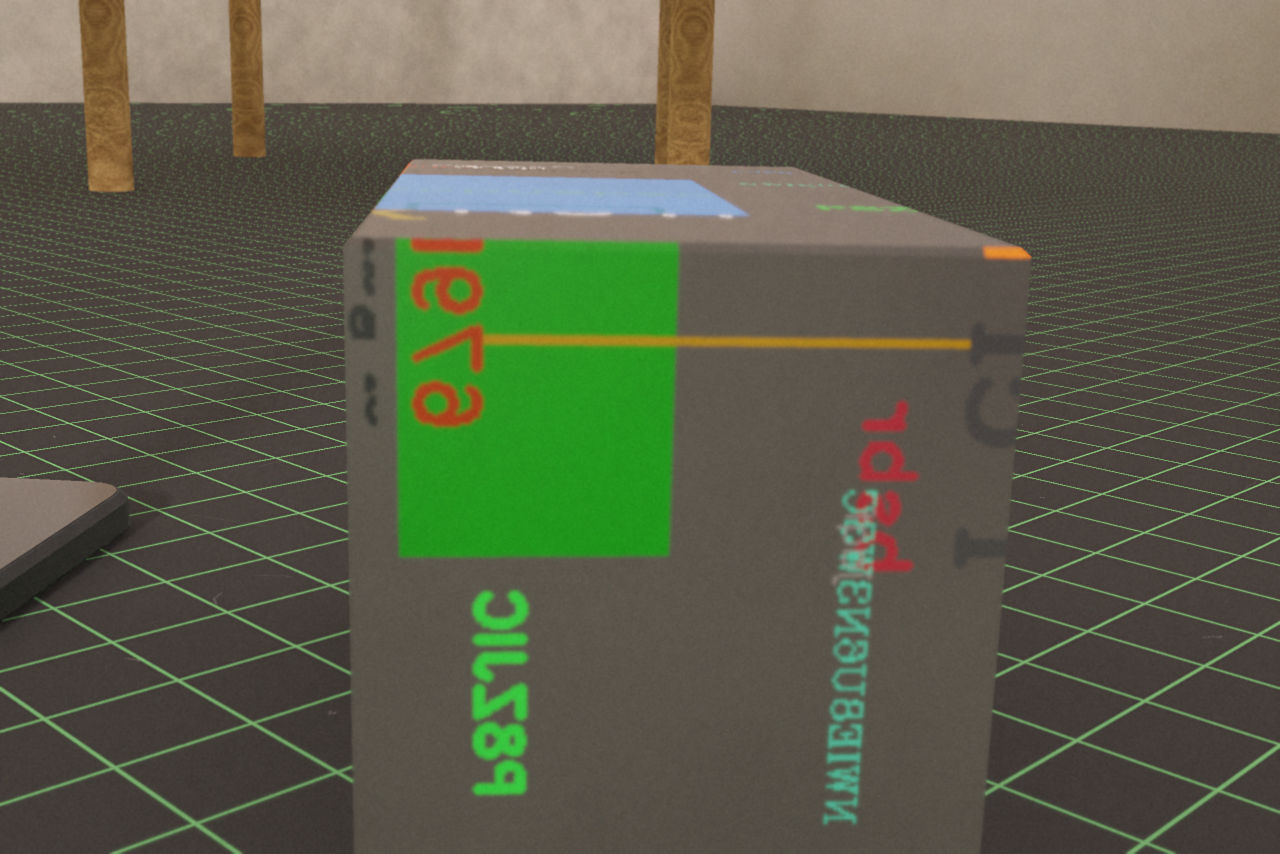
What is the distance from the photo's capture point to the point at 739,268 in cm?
14.0

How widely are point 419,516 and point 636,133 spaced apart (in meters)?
1.935

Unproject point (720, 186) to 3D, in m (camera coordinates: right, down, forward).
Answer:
(0.011, -0.033, 0.206)

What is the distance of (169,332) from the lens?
0.501 metres

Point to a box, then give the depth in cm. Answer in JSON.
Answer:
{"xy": [673, 512], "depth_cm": 14.5}

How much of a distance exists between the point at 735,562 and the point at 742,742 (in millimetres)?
19

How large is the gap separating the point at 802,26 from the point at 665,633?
3.431 metres

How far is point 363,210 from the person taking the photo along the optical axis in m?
0.916

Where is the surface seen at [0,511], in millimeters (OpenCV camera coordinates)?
(-115, 15, 275)

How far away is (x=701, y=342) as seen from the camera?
141mm

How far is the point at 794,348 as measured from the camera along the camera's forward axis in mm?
142

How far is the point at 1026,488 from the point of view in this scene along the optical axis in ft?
1.117

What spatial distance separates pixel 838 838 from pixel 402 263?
0.072 m

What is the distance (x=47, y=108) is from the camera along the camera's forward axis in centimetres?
233.0

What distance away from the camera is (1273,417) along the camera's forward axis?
1.376 ft

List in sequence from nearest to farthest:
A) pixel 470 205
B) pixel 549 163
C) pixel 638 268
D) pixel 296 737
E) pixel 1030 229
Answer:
pixel 638 268 → pixel 470 205 → pixel 296 737 → pixel 549 163 → pixel 1030 229

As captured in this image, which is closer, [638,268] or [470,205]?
[638,268]

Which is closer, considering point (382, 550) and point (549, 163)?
point (382, 550)
